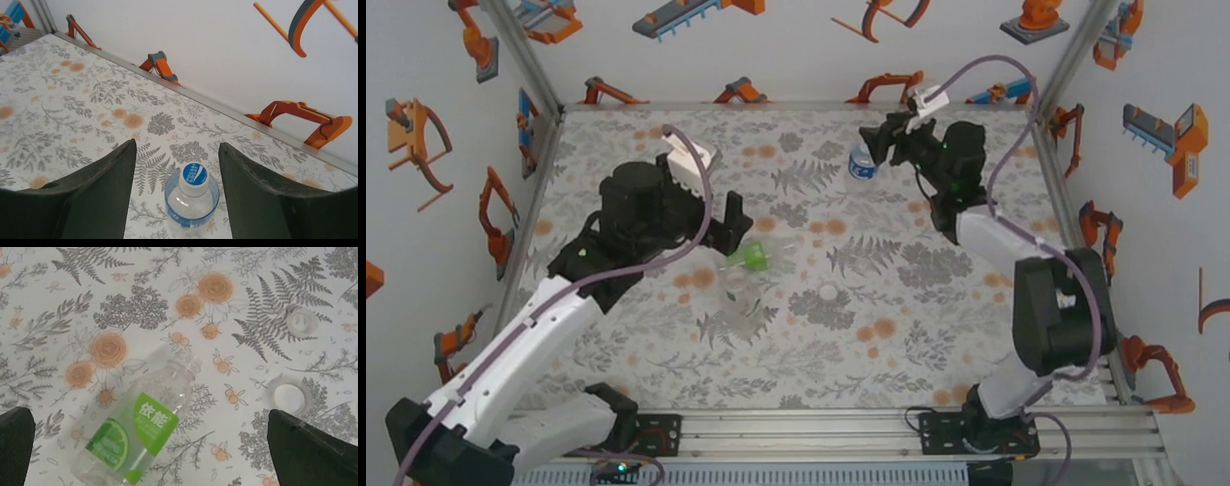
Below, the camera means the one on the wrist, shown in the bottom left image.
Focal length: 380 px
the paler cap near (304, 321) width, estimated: 3.6 centimetres
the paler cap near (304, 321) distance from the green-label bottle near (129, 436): 25.1 centimetres
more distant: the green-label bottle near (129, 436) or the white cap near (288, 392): The white cap
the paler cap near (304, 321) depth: 43.9 centimetres
